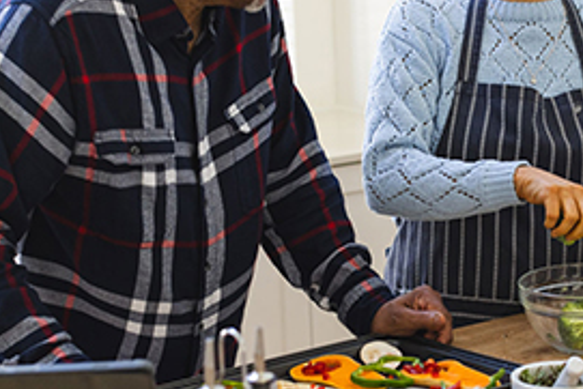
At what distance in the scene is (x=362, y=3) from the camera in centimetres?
382

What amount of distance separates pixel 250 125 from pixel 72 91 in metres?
0.29

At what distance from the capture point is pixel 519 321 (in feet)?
6.70

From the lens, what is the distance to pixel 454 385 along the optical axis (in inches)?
65.2

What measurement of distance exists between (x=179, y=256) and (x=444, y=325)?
1.32 feet

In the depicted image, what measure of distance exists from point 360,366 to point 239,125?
1.28 ft

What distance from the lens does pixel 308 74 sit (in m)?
3.97

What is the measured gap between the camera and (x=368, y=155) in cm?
214

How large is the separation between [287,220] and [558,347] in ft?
1.55

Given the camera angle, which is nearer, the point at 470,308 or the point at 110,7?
the point at 110,7

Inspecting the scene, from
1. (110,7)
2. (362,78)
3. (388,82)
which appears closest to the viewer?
(110,7)

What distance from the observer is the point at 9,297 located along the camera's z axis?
1608 mm

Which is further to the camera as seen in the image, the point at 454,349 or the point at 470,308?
the point at 470,308

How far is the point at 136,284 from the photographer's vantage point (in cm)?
182

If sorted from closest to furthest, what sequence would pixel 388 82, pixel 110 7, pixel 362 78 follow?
pixel 110 7
pixel 388 82
pixel 362 78

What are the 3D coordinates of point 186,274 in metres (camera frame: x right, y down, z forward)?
(-0.15, 0.11, 1.85)

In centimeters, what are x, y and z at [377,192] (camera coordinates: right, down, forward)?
(14, 0, 212)

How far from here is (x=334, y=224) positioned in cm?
204

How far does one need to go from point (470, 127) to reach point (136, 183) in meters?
0.66

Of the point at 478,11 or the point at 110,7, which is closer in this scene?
the point at 110,7

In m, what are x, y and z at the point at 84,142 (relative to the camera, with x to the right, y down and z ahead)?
(-0.27, -0.07, 1.75)

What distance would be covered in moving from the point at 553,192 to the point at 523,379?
1.30 ft

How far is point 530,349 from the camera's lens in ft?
6.21
